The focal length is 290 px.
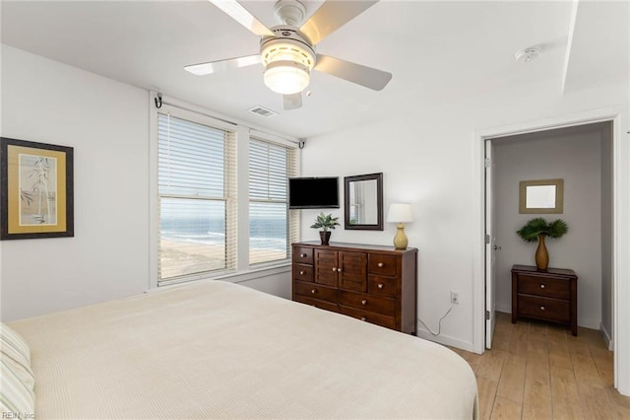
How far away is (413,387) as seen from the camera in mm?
983

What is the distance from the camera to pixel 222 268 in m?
3.40

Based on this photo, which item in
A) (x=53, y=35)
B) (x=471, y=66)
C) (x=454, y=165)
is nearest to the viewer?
(x=53, y=35)

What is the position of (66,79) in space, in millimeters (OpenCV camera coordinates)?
(-1885, -989, 2221)

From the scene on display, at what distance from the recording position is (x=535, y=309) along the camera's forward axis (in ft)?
11.4

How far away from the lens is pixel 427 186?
316 cm

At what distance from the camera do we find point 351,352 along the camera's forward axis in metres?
1.23

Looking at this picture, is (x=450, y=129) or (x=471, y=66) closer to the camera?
(x=471, y=66)

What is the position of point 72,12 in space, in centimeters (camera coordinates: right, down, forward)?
(-136, -111, 164)

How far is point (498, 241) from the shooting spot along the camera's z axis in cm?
405

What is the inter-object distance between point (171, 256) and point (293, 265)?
141 cm

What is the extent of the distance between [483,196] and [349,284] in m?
1.62

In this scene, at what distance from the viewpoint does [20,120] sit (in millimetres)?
2027

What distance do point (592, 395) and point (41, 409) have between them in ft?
10.6

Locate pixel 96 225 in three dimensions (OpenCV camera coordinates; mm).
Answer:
(-1770, 124, 2377)

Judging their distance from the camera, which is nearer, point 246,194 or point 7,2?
point 7,2

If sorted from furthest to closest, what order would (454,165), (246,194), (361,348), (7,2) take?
1. (246,194)
2. (454,165)
3. (7,2)
4. (361,348)

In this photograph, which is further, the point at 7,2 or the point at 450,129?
the point at 450,129

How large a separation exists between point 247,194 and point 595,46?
3.21 meters

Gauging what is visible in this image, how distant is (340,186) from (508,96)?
2.02m

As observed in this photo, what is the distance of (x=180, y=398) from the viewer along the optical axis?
0.92m

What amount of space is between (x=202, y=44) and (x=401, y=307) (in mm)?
2744

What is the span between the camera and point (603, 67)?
78.8 inches
